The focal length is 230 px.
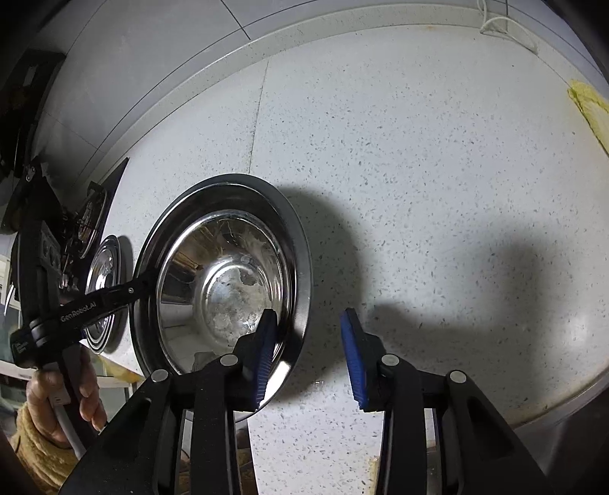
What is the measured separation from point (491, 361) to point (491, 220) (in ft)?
0.32

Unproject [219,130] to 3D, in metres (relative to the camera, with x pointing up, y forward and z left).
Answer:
(0.180, 0.284, 0.124)

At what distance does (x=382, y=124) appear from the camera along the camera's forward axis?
0.19 metres

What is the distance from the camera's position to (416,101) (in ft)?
0.59

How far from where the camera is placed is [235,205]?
0.17m

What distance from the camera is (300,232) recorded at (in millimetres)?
125

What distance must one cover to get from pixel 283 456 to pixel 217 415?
135mm

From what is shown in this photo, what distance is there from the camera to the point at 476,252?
129mm

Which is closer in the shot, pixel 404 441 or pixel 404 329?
pixel 404 441

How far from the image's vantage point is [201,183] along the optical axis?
6.59 inches

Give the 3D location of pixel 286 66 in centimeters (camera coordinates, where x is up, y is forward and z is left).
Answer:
(31.0, 28.8, 3.1)

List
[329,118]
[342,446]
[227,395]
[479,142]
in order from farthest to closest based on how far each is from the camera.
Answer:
[329,118]
[479,142]
[342,446]
[227,395]

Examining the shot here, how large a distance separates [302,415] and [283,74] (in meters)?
0.42

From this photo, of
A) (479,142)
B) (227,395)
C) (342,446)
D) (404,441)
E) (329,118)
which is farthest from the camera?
(329,118)

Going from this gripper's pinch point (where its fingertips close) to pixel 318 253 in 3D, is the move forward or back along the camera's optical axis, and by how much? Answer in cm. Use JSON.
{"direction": "forward", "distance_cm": 4.2}

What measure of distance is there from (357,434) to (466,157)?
0.738ft

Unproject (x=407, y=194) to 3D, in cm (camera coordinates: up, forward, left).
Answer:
(4.6, 15.9, -7.6)

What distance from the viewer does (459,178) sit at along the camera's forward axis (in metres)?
0.15

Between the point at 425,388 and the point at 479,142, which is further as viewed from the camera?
the point at 479,142

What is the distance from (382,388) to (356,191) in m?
0.14

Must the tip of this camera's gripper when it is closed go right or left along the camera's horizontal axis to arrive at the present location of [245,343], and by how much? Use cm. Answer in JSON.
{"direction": "left", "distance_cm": 2.6}

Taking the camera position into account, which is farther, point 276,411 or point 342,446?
point 276,411

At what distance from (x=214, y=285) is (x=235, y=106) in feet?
0.92

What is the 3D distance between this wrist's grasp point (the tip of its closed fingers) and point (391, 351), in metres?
0.06

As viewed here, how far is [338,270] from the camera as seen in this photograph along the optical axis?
16.2 cm

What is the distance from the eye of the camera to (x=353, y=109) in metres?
0.20

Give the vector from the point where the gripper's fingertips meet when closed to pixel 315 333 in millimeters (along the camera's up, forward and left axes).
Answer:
(-16, 26, -6)
